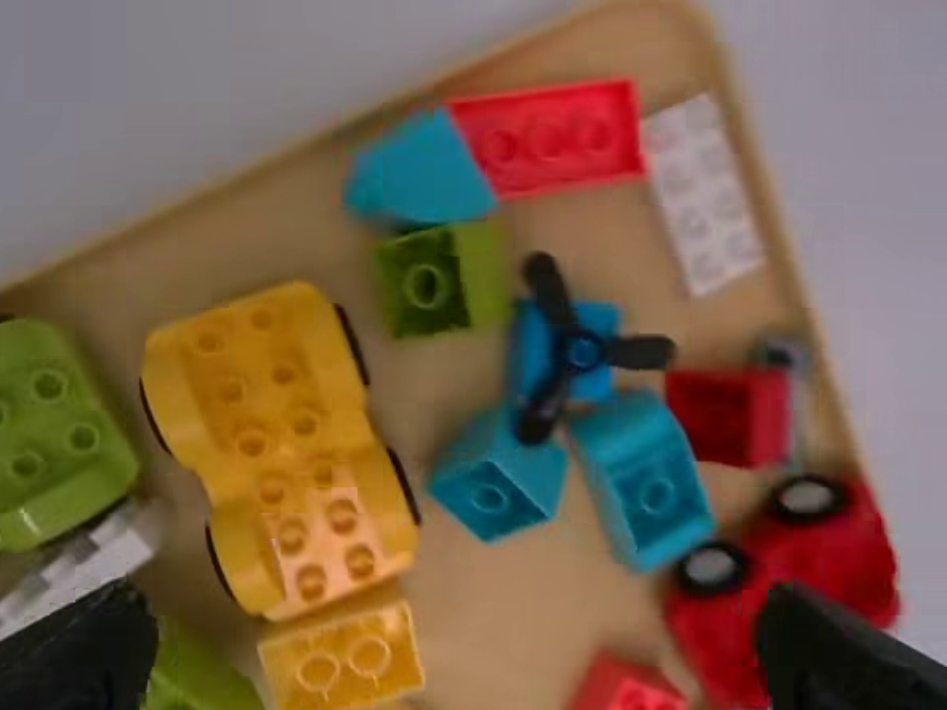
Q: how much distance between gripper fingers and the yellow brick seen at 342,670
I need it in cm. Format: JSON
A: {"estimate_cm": 12.3}
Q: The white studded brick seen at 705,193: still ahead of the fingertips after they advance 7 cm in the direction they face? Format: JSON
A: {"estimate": true}
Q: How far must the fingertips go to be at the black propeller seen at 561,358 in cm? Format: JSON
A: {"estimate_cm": 12.1}
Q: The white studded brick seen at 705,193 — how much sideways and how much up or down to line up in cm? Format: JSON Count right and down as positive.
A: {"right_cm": 9.2, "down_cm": -3.8}
